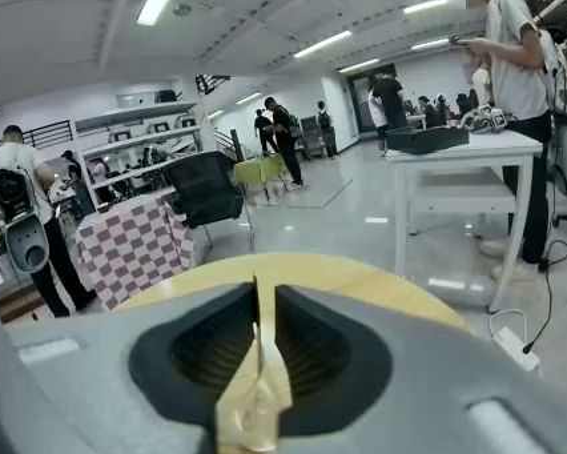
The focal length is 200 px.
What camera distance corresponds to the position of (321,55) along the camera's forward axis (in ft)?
14.286

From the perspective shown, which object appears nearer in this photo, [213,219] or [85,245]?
[85,245]

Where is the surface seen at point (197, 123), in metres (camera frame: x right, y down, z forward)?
(-1.672, -2.001, 3.368)

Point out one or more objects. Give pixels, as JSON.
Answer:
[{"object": "cup", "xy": [254, 401]}]

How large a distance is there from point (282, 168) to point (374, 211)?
2.060 meters

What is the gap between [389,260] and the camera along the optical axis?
4.895ft

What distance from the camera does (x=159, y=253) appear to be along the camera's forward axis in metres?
1.379

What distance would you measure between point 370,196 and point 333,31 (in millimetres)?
4082

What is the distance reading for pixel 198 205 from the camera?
1704 mm

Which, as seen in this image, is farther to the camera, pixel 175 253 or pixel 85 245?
pixel 175 253

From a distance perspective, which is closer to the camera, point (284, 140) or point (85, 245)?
point (85, 245)

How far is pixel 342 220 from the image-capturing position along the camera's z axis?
222.3 centimetres

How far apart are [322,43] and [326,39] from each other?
127 millimetres

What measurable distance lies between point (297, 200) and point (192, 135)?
248.3 centimetres

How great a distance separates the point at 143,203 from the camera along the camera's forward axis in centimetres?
127.1

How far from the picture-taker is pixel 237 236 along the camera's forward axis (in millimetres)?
2393

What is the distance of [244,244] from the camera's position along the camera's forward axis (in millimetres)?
2205

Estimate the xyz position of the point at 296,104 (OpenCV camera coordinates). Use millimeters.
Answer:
(420, -3381, 4976)
